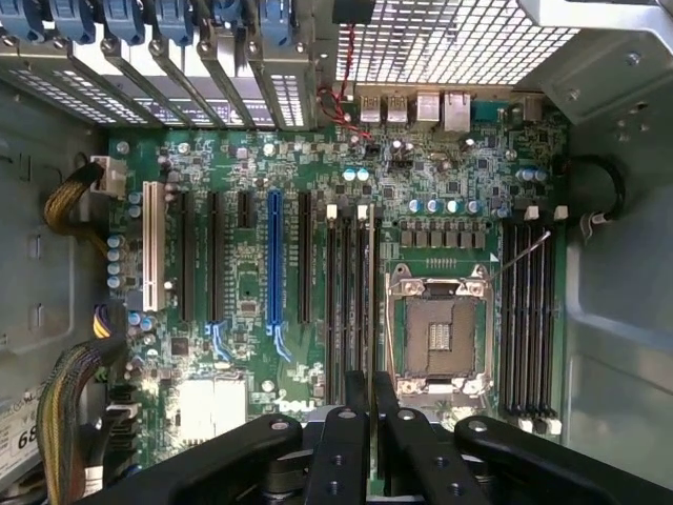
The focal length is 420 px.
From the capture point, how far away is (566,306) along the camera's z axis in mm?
294

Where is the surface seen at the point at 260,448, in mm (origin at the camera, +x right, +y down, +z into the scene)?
(-17, 42, 91)

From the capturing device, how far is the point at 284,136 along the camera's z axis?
0.941 feet

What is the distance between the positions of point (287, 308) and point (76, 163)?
6.46 inches

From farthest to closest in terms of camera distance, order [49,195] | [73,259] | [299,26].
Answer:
[73,259] > [49,195] > [299,26]

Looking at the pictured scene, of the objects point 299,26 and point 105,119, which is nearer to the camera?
point 299,26

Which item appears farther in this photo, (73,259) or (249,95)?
(73,259)

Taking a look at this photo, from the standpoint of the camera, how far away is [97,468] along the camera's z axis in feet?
0.785

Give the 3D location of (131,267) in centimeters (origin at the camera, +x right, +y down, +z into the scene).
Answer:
(-14.0, 0.7, 28.4)

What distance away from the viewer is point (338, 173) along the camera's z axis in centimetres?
28.8

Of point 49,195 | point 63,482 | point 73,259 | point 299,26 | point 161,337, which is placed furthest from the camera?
point 161,337

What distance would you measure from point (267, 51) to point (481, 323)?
0.223 m

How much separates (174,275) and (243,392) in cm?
9.5

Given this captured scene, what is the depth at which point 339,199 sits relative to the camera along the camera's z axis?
0.288m

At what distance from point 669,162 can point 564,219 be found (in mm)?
74

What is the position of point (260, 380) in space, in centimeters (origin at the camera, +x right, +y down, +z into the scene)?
(-5.3, 8.6, 29.0)

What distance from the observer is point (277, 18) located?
0.532ft

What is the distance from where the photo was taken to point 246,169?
28.6 cm

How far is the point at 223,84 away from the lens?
0.207 metres

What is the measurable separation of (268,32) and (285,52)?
1.1 centimetres

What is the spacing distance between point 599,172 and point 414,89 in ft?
0.420

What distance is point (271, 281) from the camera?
27.9 centimetres
